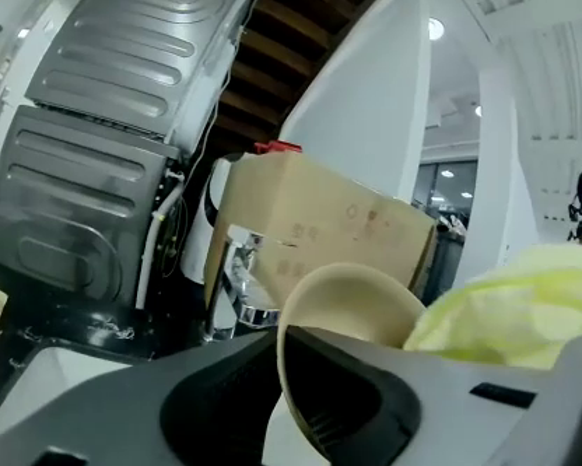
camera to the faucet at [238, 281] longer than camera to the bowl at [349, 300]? yes
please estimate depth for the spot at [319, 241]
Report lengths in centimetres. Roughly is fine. About 41 centimetres.
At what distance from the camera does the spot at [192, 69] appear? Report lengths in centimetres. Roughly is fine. About 44 centimetres from the camera.
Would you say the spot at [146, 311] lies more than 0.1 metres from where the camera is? yes
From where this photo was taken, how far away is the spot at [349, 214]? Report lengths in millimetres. Looks like 426 millimetres.
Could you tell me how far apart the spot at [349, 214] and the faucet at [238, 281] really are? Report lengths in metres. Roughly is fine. My estimate is 0.28 metres.
